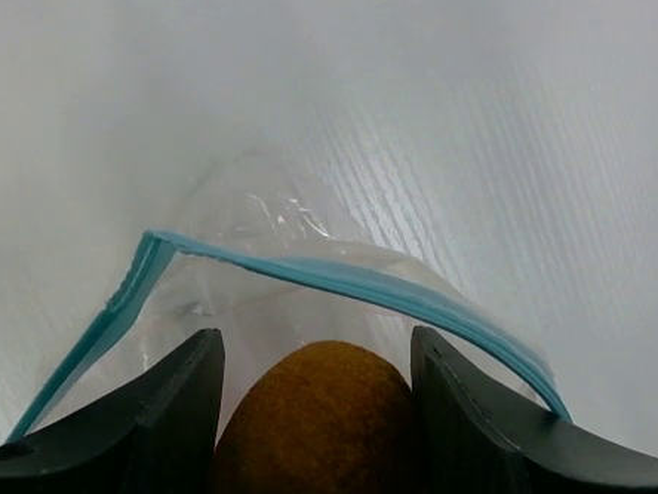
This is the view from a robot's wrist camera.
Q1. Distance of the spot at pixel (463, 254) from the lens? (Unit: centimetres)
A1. 25.0 cm

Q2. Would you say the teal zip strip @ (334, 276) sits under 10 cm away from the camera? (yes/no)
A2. no

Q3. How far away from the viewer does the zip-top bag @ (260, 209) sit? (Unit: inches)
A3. 9.1 in

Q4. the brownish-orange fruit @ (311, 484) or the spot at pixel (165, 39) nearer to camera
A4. the brownish-orange fruit @ (311, 484)

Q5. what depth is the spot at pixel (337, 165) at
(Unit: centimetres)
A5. 23.7 cm

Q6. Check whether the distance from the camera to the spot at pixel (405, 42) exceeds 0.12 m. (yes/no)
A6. yes

